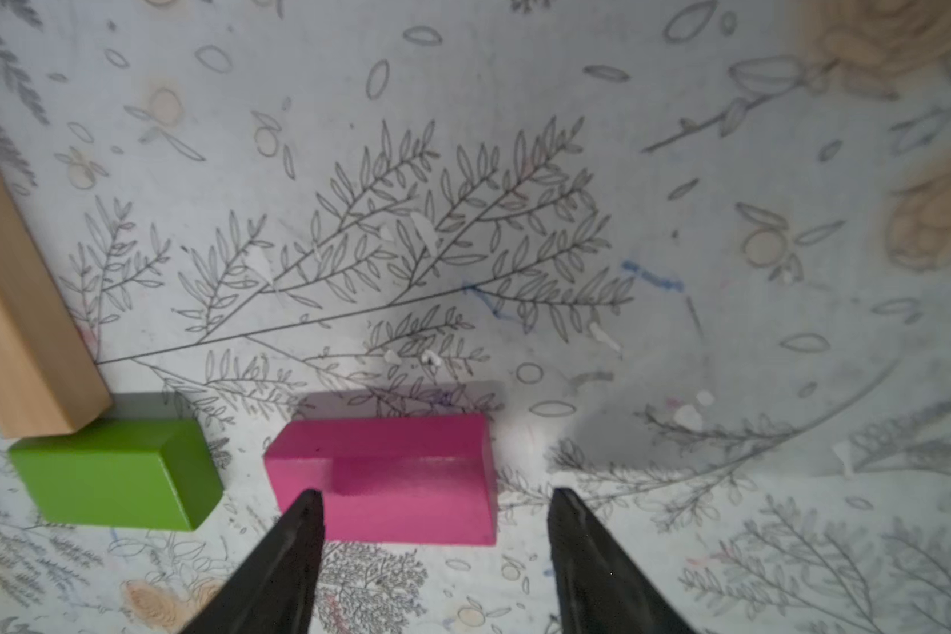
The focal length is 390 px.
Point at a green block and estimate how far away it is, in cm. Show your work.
Position in the image: (127, 473)
Edge pixels: (19, 475), (218, 475)
Size in the image = 218 - 19 = 199 px
Physical size ≈ 6.3 cm
Distance = focal length * physical size / size in the image = 390 * 6.3 / 199 = 12.3 cm
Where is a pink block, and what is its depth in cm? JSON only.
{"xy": [402, 475], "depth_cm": 9.5}
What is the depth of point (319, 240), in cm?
9.7
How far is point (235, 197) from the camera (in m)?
0.10
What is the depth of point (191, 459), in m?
0.12
